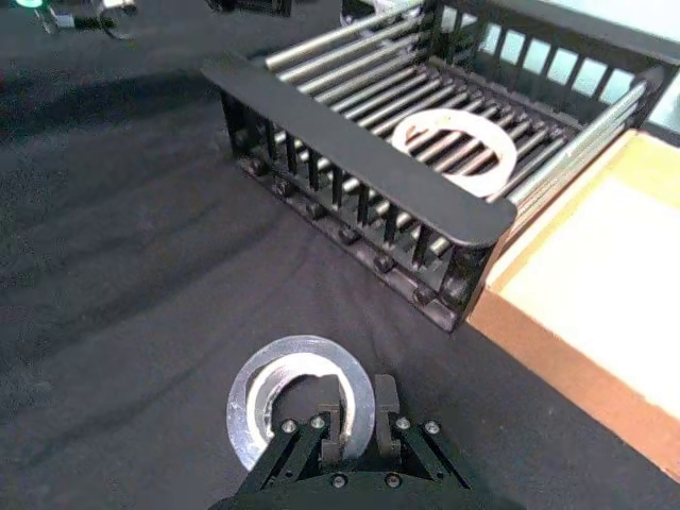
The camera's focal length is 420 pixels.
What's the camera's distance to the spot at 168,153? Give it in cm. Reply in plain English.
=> The spot at 168,153 has a depth from the camera of 34.7 cm.
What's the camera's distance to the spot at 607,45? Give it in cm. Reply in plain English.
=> The spot at 607,45 has a depth from the camera of 29.5 cm.
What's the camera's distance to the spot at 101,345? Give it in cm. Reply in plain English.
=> The spot at 101,345 has a depth from the camera of 23.4 cm.
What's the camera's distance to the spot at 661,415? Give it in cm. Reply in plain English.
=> The spot at 661,415 has a depth from the camera of 18.0 cm.
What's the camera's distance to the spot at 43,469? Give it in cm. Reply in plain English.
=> The spot at 43,469 has a depth from the camera of 19.4 cm.
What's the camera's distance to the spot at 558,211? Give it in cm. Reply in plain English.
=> The spot at 558,211 has a depth from the camera of 24.9 cm.
